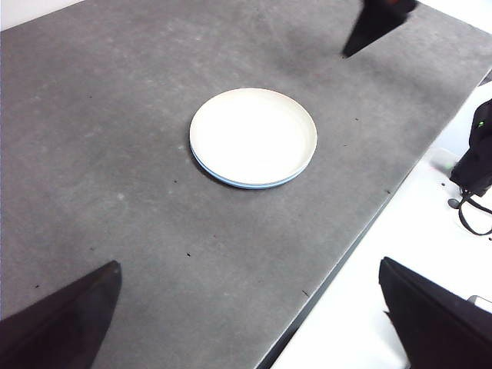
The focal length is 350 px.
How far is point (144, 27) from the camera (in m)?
0.75
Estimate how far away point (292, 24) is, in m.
0.81
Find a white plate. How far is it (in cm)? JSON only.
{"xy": [254, 137], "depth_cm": 57.3}
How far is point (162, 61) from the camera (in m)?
0.69
